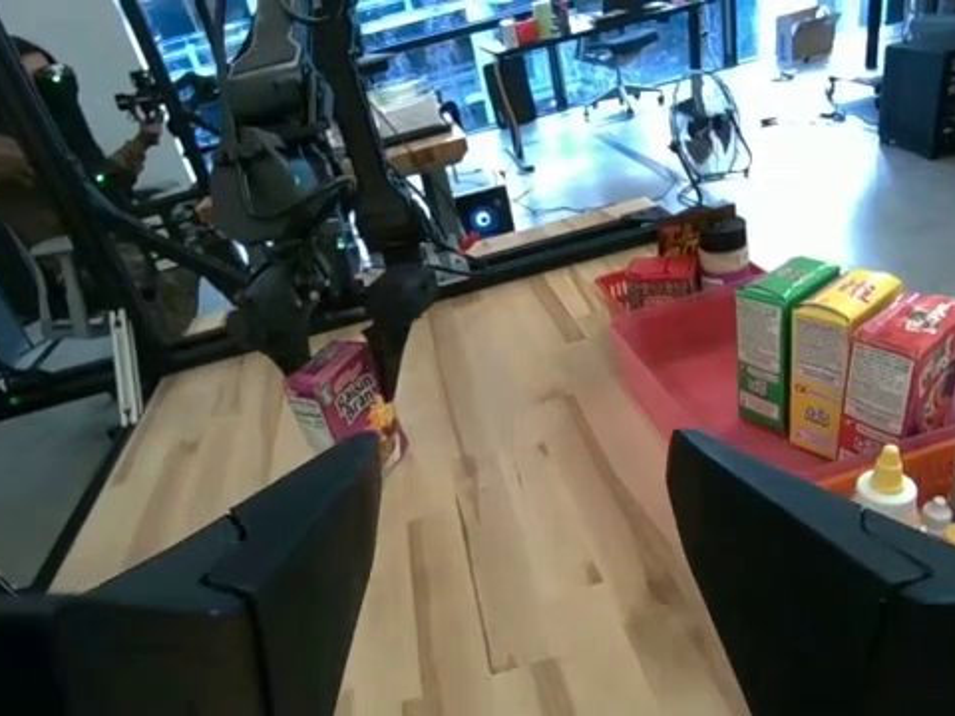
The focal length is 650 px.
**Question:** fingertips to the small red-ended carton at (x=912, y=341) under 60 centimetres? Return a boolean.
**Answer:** true

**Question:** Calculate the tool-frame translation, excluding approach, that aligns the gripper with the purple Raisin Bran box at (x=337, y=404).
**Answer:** 12.4 centimetres left and 16.7 centimetres down

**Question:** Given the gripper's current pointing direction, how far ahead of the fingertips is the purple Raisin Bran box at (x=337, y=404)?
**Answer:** 38.0 centimetres

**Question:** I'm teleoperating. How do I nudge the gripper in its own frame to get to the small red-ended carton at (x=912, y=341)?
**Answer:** 25.3 centimetres right, 7.4 centimetres down and 27.3 centimetres forward

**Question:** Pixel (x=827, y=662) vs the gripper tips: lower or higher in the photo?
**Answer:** lower

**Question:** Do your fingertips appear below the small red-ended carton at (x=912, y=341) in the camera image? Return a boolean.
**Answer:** true

